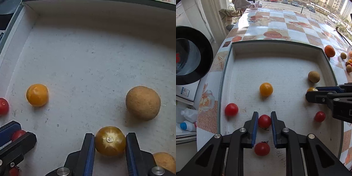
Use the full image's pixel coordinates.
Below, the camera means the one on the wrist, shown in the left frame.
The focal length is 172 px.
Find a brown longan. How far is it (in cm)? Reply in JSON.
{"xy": [142, 103], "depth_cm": 11.2}
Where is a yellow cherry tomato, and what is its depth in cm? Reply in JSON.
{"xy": [110, 141], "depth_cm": 11.6}
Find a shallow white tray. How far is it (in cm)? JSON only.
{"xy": [119, 17], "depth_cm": 14.3}
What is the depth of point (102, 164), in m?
0.134
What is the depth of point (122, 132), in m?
0.134
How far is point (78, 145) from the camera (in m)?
0.144
